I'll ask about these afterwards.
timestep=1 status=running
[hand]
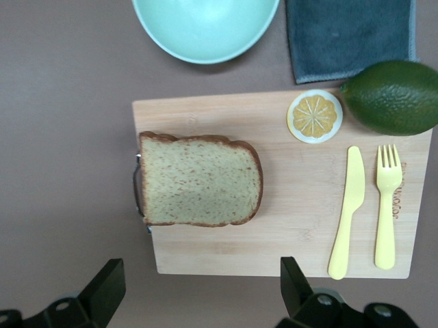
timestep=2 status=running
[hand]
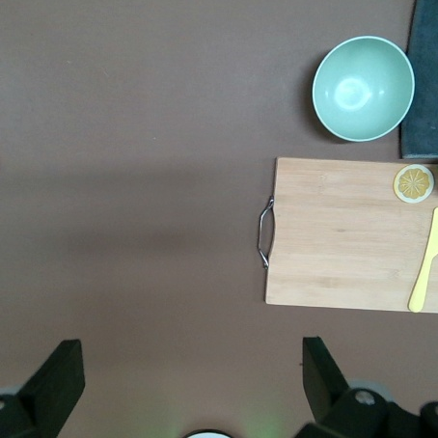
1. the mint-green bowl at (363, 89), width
13.2 cm
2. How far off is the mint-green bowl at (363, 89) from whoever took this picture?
52.8 cm
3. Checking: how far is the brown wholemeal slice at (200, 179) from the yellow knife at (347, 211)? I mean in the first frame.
17.8 cm
